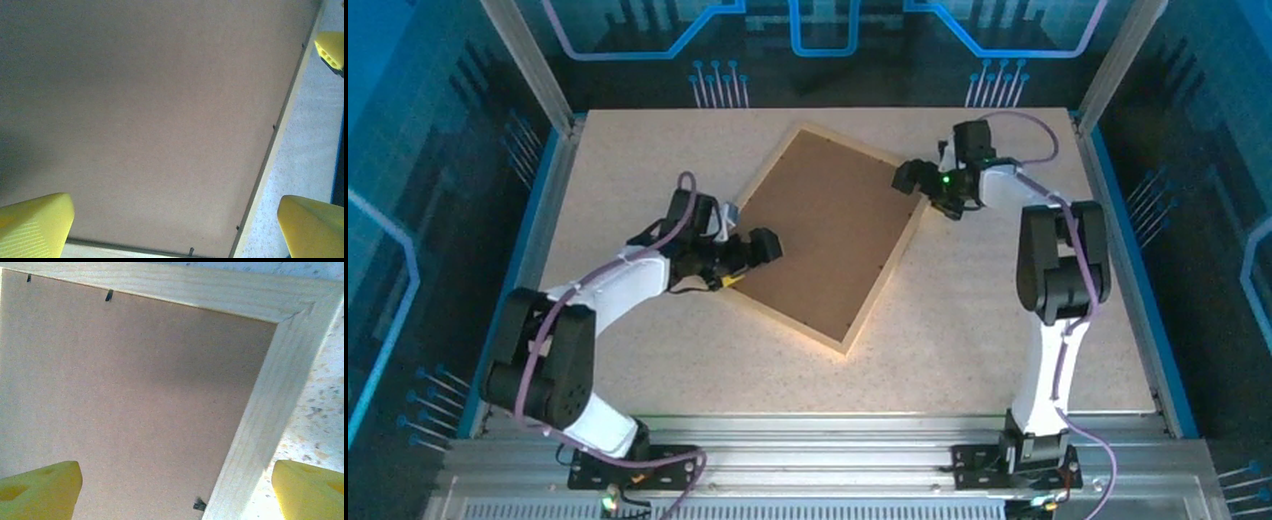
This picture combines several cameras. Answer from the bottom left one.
Question: Do you need to move left to be aligned with the plain matte brown backing board seen at (123, 402)? Yes or no?
Answer: yes

Question: Range to the plain matte brown backing board seen at (123, 402)? Tell me briefly.
Answer: Depth: 0.162 meters.

